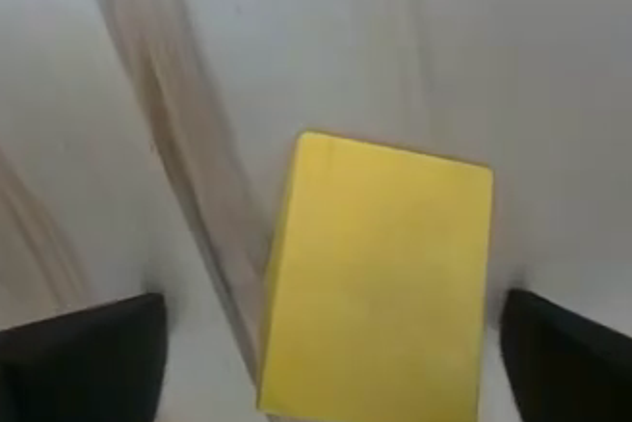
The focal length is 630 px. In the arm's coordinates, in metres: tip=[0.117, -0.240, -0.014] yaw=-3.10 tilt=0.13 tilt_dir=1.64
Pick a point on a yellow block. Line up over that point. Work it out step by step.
Yellow block: at (376, 274)
Where the gripper would land: (335, 323)
Offset right in the image ≈ 0.004 m
Offset up in the image ≈ 0.018 m
Image right, in the arm's axes = (cos(yaw), sin(yaw)) = (cos(-3.10), sin(-3.10)) = (-0.999, -0.042)
Image up, in the arm's axes = (-sin(yaw), cos(yaw)) = (0.042, -0.999)
Move = offset right * image right + offset up * image up = 0.004 * (-0.999, -0.042) + 0.018 * (0.042, -0.999) = (-0.003, -0.018) m
Goal = tip + move = (0.117, -0.240) + (-0.003, -0.018) = (0.114, -0.258) m
Length of the move = sqrt((-0.003)^2 + (-0.018)^2) = 0.018 m
Already lined up (within 0.02 m)? 0.018 < 0.02, so yes
